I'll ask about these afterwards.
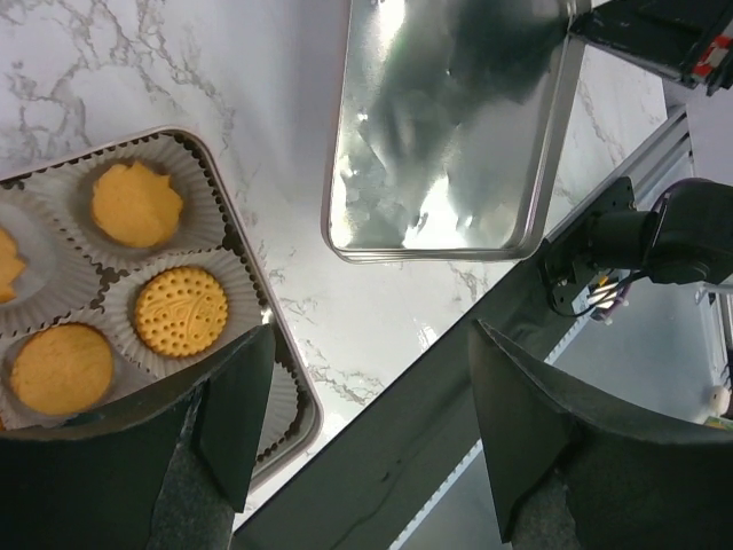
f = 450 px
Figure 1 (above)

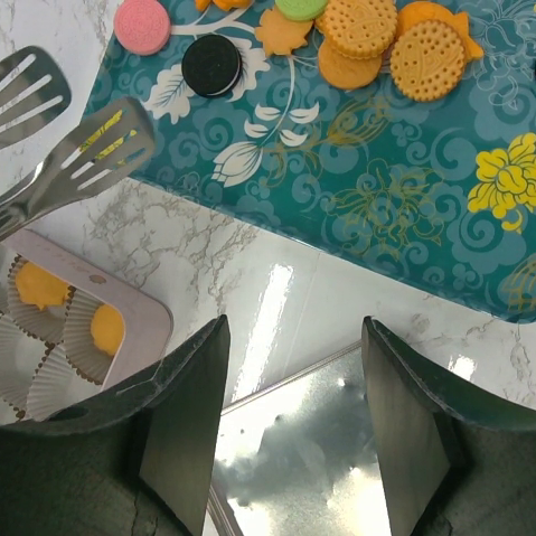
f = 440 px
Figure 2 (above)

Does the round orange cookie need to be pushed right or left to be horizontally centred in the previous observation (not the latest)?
right
